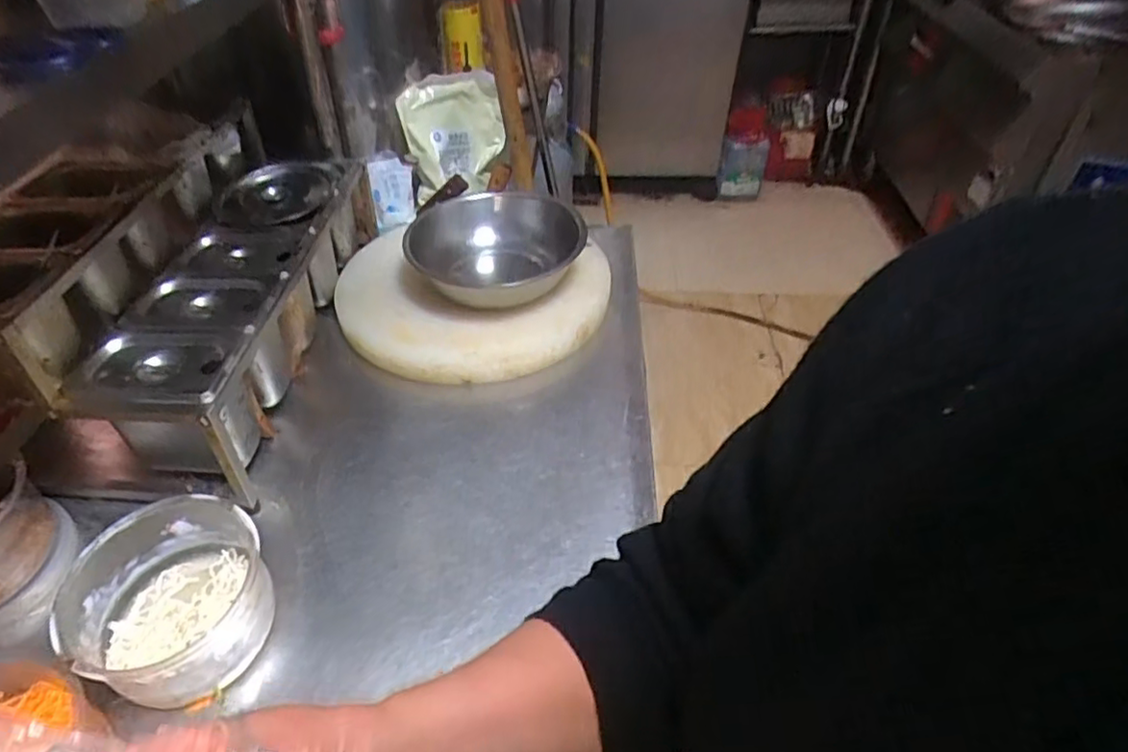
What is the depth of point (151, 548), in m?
0.57
